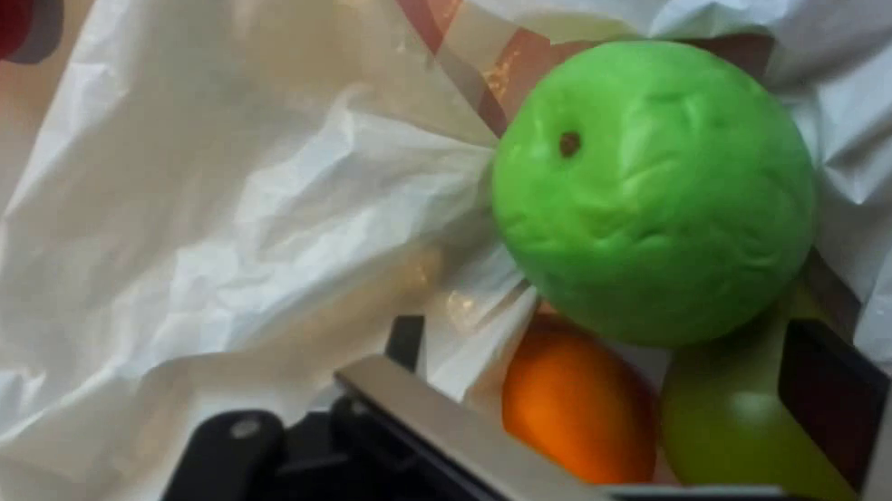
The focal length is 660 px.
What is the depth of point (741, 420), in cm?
17.3
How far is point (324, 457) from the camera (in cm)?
10.8
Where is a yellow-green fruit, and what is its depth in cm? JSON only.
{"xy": [741, 425], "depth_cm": 17.2}
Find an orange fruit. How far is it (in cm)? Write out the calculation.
Position in the image: (577, 406)
Edges: (511, 360), (656, 452)
Size in the image = sqrt((656 - 511)^2 + (452 - 360)^2) = 172 px
True size: about 5.3 cm
Depth = focal length * true size / size in the image = 660 * 5.3 / 172 = 20.3 cm
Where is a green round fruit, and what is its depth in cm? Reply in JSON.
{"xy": [654, 197], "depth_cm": 13.8}
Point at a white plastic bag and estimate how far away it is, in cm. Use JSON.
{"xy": [259, 216], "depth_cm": 19.0}
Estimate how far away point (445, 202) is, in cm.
19.6
